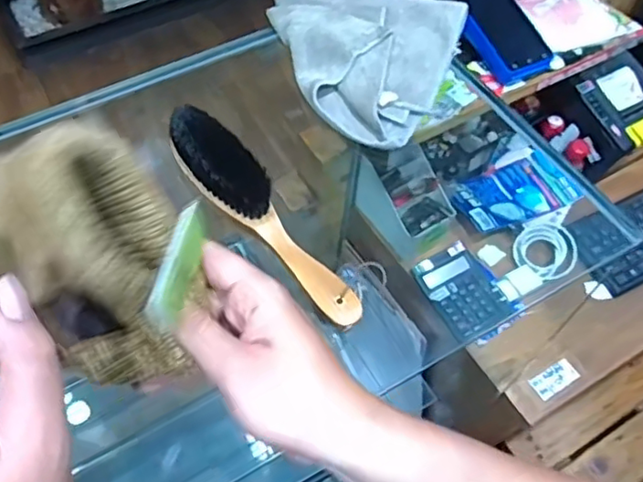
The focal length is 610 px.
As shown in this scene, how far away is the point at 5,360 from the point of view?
232 mm

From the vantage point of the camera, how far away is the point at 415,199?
0.963 meters

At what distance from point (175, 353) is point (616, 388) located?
110.8cm

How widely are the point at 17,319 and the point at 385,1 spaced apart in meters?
0.556

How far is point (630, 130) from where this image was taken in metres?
1.042

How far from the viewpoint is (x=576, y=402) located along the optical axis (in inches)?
46.13

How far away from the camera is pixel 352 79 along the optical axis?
59.5cm

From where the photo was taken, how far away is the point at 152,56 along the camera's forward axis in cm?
259.3

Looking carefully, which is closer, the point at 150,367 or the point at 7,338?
the point at 7,338

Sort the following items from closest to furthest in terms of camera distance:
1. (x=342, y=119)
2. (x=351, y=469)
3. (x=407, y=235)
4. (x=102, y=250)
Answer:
(x=102, y=250), (x=351, y=469), (x=342, y=119), (x=407, y=235)

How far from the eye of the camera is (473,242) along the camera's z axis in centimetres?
103.5

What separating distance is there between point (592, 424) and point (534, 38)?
0.715 meters

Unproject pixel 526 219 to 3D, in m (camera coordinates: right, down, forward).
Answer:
(0.350, -0.036, 1.053)

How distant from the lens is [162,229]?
13.15 inches

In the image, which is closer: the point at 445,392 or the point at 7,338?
the point at 7,338

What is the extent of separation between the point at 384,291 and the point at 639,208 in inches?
17.71

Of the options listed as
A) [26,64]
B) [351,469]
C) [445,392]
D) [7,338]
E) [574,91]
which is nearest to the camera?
[7,338]

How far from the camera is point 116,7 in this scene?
2583mm

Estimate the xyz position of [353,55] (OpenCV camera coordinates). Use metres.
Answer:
(0.032, -0.182, 0.598)

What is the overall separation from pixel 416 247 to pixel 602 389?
0.547m

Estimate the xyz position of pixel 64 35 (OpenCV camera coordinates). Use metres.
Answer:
(-1.085, -0.869, 2.514)

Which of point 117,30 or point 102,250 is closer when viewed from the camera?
point 102,250

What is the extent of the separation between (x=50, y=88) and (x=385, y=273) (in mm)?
1999
